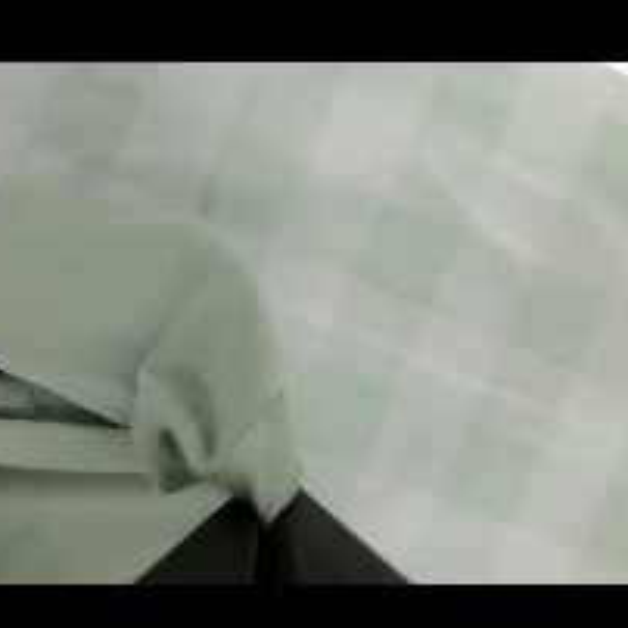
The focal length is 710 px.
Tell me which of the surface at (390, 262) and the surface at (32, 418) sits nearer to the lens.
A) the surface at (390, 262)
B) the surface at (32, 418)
B
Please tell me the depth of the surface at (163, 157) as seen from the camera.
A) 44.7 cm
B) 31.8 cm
B
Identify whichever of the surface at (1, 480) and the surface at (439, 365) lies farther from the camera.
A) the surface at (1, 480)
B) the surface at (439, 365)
B
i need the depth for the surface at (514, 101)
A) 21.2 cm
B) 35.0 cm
B
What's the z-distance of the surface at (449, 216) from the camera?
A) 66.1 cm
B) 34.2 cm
B
